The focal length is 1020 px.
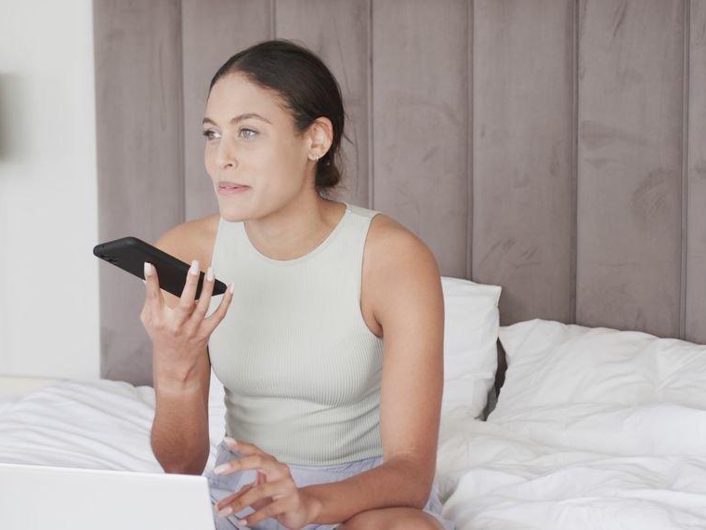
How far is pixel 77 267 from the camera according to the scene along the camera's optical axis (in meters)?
2.77

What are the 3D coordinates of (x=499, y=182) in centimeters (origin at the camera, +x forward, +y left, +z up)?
(233, -33, 19)

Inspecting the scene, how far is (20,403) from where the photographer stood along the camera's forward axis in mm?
2222

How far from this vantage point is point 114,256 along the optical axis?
3.79ft

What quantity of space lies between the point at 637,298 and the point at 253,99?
48.2 inches

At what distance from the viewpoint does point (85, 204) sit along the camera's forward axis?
2.73 m

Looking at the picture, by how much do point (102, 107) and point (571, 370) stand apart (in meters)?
1.35

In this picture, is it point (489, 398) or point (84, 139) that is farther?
point (84, 139)

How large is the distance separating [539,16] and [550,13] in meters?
0.02

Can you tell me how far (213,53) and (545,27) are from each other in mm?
807

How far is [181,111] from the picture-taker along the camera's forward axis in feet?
8.34

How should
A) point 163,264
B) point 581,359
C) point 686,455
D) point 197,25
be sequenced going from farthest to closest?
point 197,25, point 581,359, point 686,455, point 163,264

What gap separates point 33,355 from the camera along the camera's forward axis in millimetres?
2825

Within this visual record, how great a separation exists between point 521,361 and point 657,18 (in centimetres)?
79

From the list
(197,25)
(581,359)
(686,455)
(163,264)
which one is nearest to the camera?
(163,264)

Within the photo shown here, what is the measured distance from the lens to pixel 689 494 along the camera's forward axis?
1.45 m

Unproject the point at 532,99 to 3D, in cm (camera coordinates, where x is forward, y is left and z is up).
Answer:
(229, -40, 37)

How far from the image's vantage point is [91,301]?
2771 mm

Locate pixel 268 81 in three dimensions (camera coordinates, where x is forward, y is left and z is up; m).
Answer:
(1.35, 0.11, 0.24)

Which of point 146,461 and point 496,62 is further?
point 496,62

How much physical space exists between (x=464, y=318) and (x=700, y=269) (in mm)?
520

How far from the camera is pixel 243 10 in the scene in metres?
2.47

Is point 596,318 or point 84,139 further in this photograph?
point 84,139
